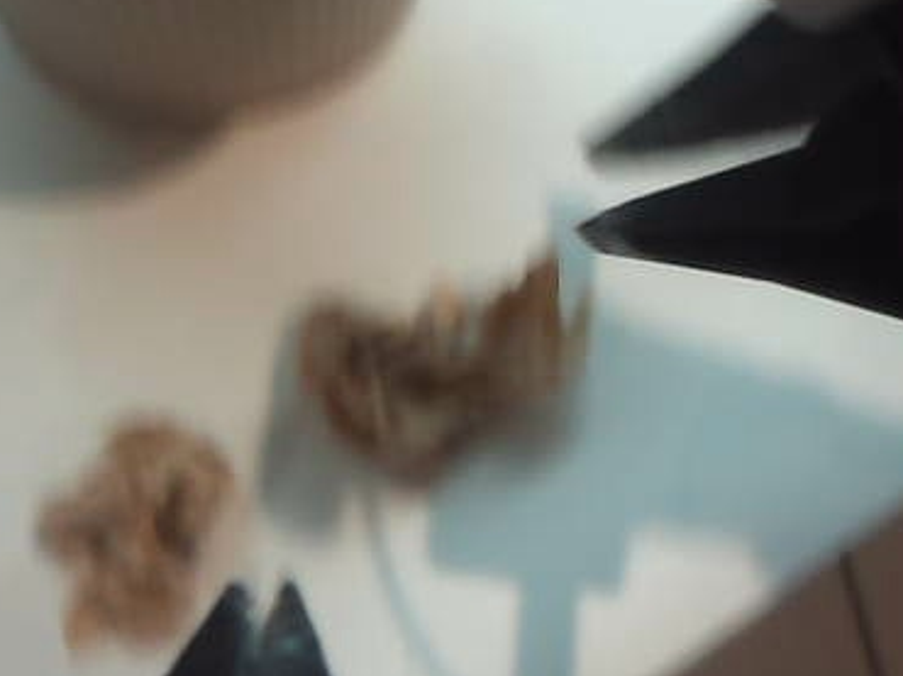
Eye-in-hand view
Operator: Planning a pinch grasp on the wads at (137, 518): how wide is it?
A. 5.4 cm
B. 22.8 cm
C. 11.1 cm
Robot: A.
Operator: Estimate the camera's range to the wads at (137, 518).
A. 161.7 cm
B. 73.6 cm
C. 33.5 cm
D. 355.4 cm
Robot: C.
